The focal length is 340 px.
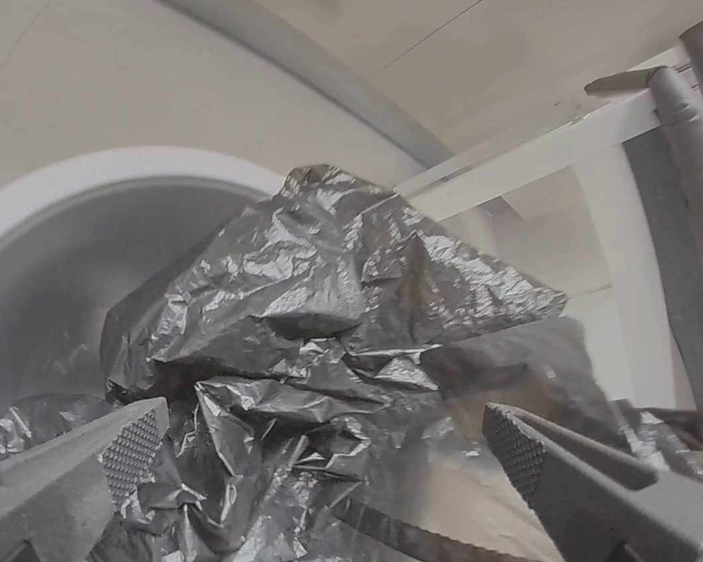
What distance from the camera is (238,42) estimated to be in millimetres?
468

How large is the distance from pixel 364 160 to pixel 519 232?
67.6 centimetres

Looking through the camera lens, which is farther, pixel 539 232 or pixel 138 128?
pixel 539 232

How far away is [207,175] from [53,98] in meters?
0.33

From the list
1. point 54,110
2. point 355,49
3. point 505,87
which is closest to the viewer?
point 54,110

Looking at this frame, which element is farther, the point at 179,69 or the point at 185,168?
the point at 179,69

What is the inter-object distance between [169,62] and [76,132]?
0.18m

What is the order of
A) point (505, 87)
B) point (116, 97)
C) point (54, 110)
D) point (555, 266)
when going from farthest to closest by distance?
1. point (555, 266)
2. point (505, 87)
3. point (116, 97)
4. point (54, 110)

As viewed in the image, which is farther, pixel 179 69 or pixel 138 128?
pixel 179 69

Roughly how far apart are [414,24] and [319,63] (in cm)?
19.0

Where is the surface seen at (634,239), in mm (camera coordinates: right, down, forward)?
(211, -24, 214)

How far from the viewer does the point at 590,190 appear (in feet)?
0.72

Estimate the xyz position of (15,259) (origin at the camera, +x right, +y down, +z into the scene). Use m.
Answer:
(-0.105, -0.004, 0.078)

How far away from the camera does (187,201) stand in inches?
5.15

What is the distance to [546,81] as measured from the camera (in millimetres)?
519

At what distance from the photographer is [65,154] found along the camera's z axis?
26.2 cm

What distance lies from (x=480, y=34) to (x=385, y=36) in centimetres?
15.0

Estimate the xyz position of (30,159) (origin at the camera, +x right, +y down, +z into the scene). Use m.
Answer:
(-0.312, -0.112, 0.235)

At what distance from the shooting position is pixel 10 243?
2.75 inches

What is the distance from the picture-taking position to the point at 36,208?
2.85 inches

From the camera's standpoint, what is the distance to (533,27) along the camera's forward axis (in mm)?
410

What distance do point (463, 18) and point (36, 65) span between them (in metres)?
0.56

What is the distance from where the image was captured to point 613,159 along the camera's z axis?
20.0cm
